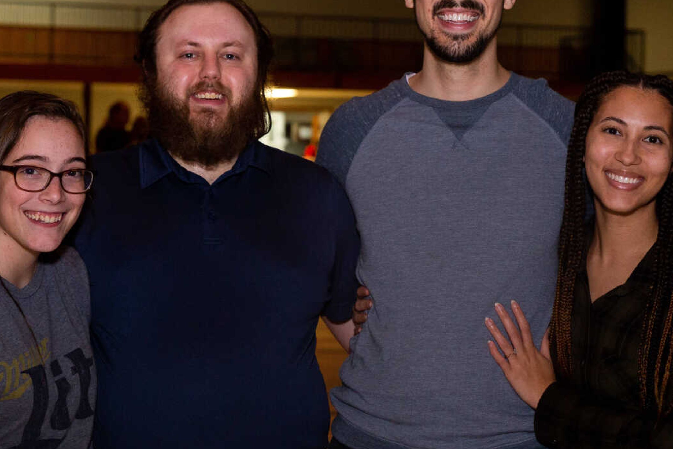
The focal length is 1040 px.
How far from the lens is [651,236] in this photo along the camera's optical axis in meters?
2.39

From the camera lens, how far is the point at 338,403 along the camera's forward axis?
8.36 feet

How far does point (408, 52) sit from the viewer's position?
83.1 ft

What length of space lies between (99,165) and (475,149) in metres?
0.90

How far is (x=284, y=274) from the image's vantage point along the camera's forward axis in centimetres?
237

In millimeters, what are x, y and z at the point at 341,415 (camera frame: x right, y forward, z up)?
(13, 2502, -457)

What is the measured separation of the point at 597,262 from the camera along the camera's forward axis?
95.6 inches

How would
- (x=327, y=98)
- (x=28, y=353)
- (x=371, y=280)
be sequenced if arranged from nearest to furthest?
1. (x=28, y=353)
2. (x=371, y=280)
3. (x=327, y=98)

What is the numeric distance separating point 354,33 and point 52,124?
23.7m

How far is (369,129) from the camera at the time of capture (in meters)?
2.55

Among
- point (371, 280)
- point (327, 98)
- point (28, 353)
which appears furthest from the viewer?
point (327, 98)

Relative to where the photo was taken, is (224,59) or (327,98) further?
(327,98)

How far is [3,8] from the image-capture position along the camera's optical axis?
23.1 meters

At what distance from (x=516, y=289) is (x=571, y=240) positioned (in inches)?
6.9

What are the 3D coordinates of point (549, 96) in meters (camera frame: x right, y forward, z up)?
(0.52, 2.54, 0.31)

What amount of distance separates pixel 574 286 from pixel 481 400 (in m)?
0.33

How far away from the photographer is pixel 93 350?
235 centimetres

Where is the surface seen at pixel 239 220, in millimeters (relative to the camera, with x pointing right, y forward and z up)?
(-223, 2394, 10)

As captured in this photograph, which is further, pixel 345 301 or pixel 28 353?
pixel 345 301

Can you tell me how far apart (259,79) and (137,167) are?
14.5 inches

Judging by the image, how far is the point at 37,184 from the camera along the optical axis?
212cm

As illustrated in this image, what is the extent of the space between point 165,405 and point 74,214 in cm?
46

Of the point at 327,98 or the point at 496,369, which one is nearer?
the point at 496,369
